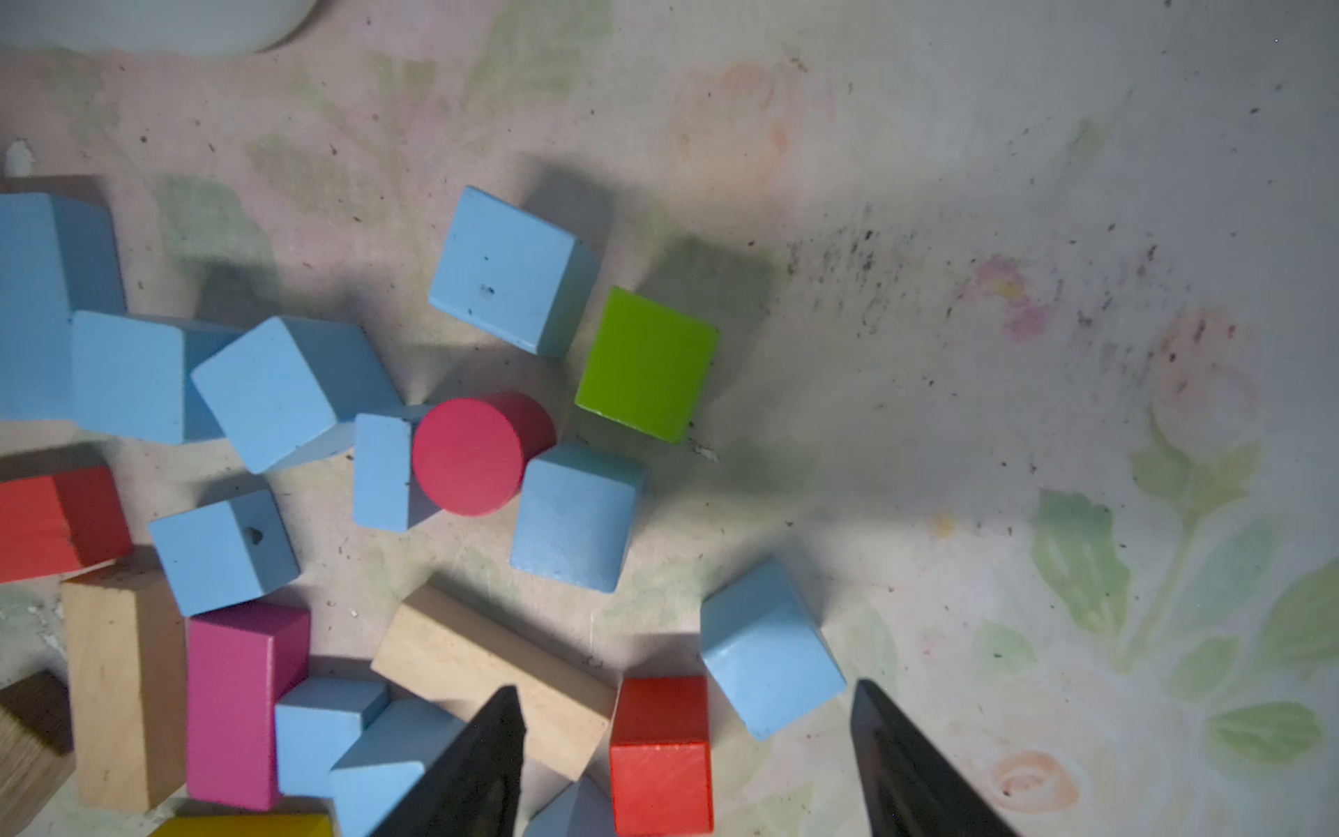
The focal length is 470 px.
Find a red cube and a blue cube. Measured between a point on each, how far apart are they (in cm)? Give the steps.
Red cube: at (660, 745), depth ≈ 13.5 cm
Blue cube: at (768, 647), depth ≈ 13.0 cm
Gap across the image ≈ 4.1 cm
Depth gap = 13.5 − 13.0 = 0.5 cm
Straight-line distance = √(gap across the image² + depth gap²) = √(4.1² + 0.5²) = 4.1 cm
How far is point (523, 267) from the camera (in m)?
0.118
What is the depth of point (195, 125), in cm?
14.4
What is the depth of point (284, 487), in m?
0.158
